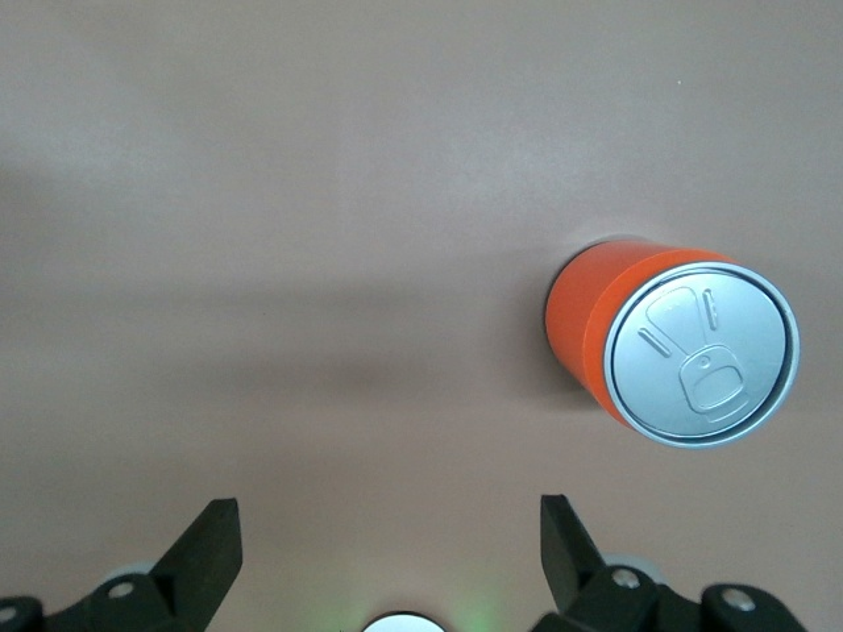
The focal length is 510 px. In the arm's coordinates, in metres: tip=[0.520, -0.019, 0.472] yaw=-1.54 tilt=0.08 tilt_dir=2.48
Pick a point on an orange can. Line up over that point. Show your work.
Orange can: at (680, 339)
Where the gripper would land: (432, 297)
Offset right in the picture ≈ 0.216 m
Offset up in the picture ≈ -0.011 m
Picture right, in the arm's axes = (cos(yaw), sin(yaw)) = (cos(-1.54), sin(-1.54)) = (0.031, -1.000)
Picture up, in the arm's axes = (-sin(yaw), cos(yaw)) = (1.000, 0.031)
Move = offset right × picture right + offset up × picture up = 0.216 × (0.031, -1.000) + (-0.011) × (1.000, 0.031) = (-0.004, -0.216) m
Goal = tip + move = (0.520, -0.019) + (-0.004, -0.216) = (0.516, -0.235) m
Length of the move = √((-0.004)² + (-0.216)²) = 0.216 m
Lined up already (within 0.02 m)? 0.216 ≥ 0.02, so no
